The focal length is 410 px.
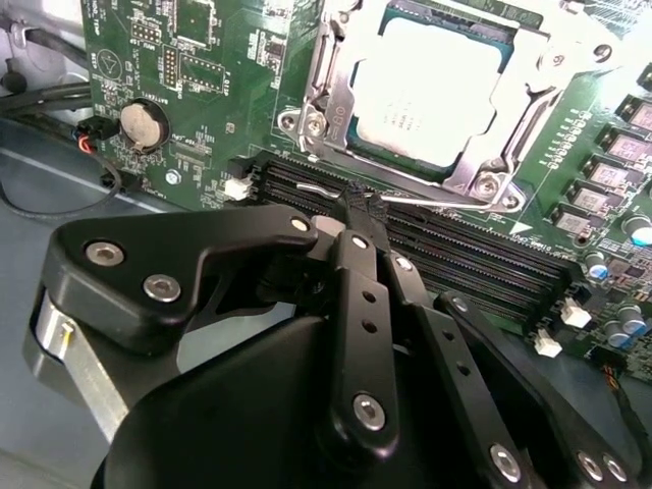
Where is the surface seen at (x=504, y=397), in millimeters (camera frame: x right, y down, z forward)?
(43, 37, 96)

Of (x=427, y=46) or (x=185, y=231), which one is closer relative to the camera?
(x=185, y=231)

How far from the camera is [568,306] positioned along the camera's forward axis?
0.517ft

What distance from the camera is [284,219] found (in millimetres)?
111

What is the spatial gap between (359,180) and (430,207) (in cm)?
3.2

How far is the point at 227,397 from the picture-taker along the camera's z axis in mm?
63

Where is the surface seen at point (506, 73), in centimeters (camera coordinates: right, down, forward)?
(5.9, -5.4, 12.9)

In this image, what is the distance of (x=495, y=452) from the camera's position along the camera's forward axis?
0.065 meters

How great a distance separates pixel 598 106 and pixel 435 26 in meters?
0.060

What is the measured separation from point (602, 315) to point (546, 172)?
7.4 cm

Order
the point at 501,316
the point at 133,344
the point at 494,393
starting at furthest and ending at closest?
the point at 501,316
the point at 494,393
the point at 133,344

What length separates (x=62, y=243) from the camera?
0.069 meters

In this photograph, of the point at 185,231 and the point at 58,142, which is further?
the point at 58,142

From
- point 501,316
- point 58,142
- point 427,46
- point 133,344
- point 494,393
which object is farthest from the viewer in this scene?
point 58,142

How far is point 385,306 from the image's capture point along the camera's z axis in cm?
9.3

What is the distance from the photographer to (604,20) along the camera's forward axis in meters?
0.118

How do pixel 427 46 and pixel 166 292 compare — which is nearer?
pixel 166 292

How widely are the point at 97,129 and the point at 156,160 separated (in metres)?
0.028

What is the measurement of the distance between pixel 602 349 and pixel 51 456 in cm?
21.6

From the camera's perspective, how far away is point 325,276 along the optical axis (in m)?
0.109

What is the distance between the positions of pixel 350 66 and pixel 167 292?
106 mm

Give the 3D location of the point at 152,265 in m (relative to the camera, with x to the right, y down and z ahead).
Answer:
(-0.032, 0.004, 0.075)

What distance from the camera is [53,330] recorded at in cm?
7.2
